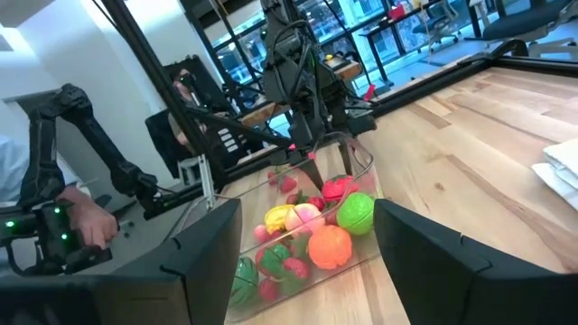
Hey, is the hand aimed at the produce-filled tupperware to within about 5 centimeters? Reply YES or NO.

NO

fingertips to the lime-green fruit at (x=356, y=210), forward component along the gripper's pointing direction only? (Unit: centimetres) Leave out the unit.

17.4

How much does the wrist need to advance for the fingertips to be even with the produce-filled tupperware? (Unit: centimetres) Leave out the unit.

16.2

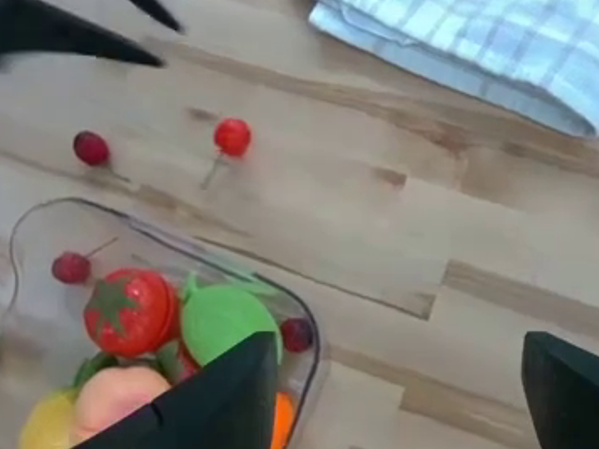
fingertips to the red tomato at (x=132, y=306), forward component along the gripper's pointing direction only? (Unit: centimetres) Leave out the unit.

18.9

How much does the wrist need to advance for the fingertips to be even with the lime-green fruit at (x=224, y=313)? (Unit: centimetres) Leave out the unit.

19.0

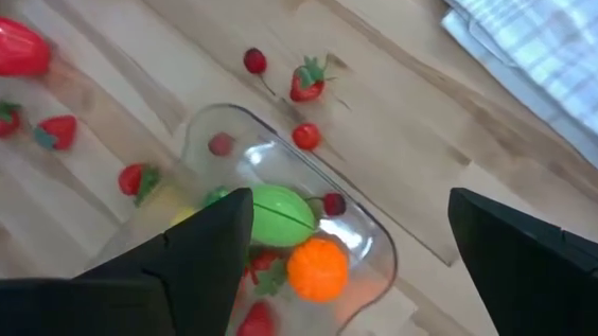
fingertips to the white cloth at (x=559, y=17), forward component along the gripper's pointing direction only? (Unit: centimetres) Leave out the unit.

21.7

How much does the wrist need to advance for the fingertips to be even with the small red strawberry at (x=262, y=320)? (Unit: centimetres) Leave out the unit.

12.9

